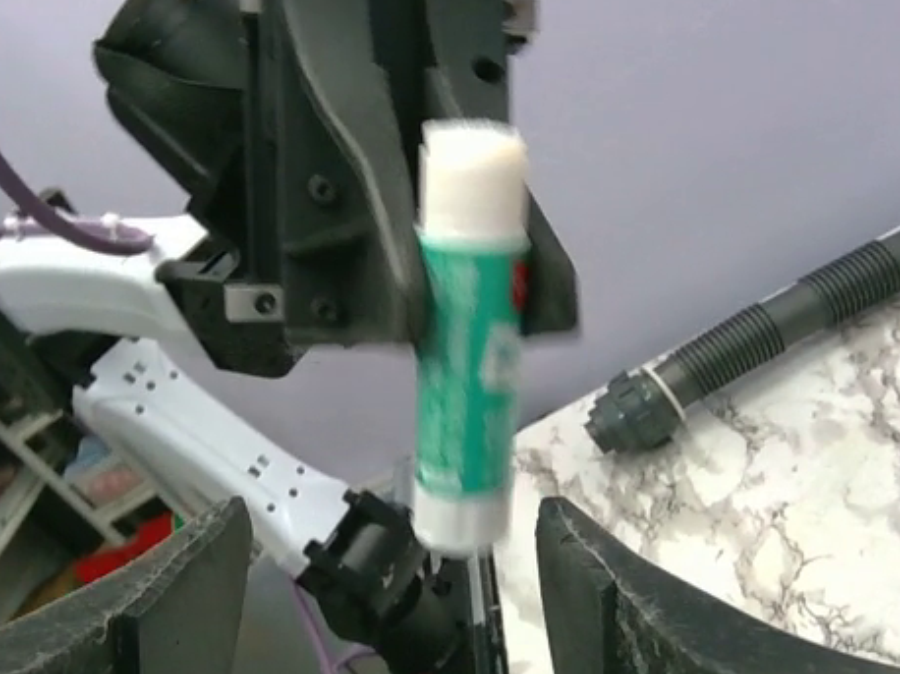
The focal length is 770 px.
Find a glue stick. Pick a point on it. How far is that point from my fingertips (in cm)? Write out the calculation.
Where the fingertips would meet: pixel (390, 515), depth ≈ 14.9 cm
Glue stick: pixel (464, 331), depth ≈ 13.0 cm
Forward = object depth − fingertip depth = 13.0 − 14.9 = -1.9 cm
Right of the fingertips ≈ 1.3 cm
Down from the fingertips ≈ -3.3 cm
Straight-line distance = √(forward² + right² + down²) = √((-1.9)² + 1.3² + (-3.3)²) = 4.0 cm
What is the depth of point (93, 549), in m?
2.775
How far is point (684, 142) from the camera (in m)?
0.691
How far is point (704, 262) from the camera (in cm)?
74.3
